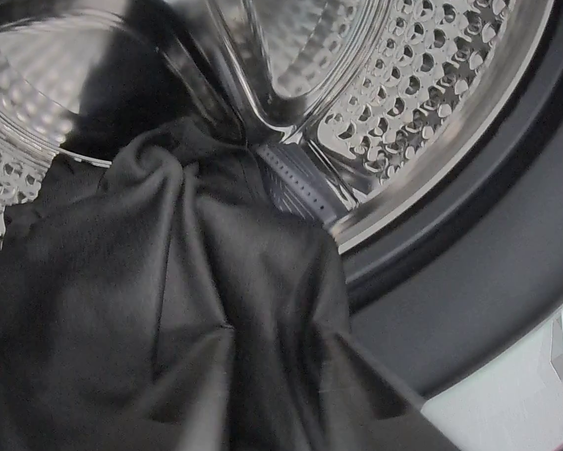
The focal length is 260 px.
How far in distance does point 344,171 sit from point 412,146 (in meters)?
0.08

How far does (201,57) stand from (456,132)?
225mm

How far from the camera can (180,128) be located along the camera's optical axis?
145 millimetres

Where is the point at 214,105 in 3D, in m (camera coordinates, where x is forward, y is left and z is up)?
(0.265, 0.075, 0.134)

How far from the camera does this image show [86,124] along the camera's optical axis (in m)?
0.23

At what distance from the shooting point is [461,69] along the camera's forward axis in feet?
0.58

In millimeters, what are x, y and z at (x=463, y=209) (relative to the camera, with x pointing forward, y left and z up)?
(104, -83, 5)

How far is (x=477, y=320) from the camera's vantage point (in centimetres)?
9.1

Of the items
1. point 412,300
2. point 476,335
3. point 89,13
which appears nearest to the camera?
point 476,335

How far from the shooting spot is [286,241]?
112 mm

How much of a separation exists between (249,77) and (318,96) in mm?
107

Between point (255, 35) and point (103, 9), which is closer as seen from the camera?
point (103, 9)

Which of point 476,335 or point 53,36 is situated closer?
point 476,335

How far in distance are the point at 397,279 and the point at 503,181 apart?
65mm

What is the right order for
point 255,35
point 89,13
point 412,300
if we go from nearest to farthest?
point 412,300 → point 89,13 → point 255,35

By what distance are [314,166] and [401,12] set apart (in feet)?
0.67

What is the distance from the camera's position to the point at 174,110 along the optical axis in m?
0.26

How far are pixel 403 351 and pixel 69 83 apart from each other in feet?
1.13

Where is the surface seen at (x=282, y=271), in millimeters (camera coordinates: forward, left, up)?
(107, 0, -19)

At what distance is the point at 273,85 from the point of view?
0.28 metres

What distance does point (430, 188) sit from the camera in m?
0.11

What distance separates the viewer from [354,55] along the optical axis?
0.27 m
